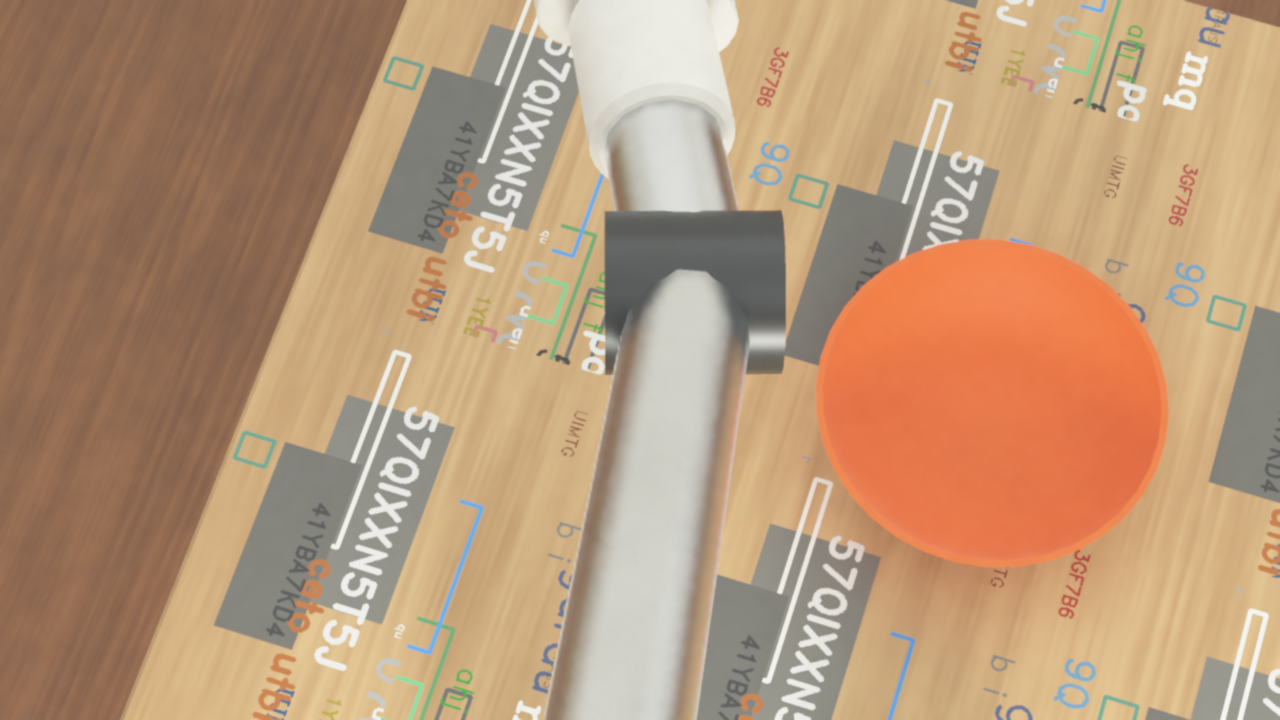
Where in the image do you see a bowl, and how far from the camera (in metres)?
(992, 403), 1.320 metres

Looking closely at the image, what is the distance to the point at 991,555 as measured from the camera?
1270 mm

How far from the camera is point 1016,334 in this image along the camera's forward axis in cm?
132.8

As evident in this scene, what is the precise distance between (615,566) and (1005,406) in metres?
0.516

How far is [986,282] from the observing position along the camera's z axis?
1.323m

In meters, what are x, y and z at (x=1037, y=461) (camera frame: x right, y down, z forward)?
(0.172, 0.044, 1.310)

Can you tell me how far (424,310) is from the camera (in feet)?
4.395

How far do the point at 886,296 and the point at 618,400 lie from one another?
0.423 m

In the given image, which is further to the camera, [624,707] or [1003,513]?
[1003,513]

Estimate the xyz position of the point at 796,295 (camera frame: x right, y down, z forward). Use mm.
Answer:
(69, -29, 1344)

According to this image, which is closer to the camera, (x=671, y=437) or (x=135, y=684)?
(x=671, y=437)

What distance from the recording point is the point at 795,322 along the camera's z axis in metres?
1.339

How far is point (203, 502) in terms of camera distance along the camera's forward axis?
201.8cm

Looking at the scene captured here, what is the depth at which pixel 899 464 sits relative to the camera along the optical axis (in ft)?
4.294

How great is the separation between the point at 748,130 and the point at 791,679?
258mm

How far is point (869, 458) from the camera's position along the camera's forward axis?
1300 millimetres

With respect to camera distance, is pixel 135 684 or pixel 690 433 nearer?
pixel 690 433

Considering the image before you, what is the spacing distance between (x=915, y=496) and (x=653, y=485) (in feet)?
1.493
